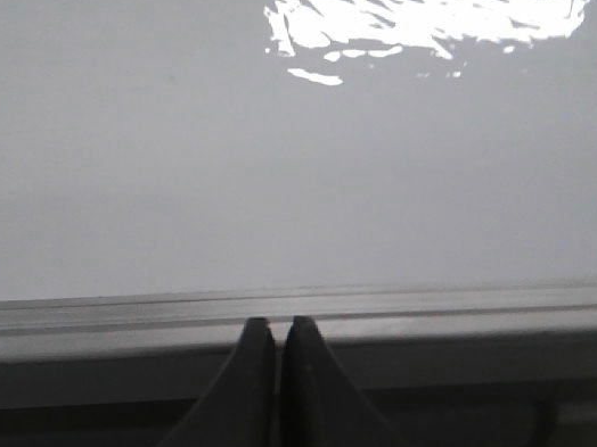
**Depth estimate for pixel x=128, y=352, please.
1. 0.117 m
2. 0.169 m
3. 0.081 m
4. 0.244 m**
2

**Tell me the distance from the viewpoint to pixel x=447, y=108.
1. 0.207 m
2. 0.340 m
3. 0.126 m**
1

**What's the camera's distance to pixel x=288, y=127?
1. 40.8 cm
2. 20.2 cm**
2

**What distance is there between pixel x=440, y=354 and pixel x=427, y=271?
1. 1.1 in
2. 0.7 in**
1

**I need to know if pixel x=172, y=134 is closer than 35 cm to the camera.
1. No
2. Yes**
2

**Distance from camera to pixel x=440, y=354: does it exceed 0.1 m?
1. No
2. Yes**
2

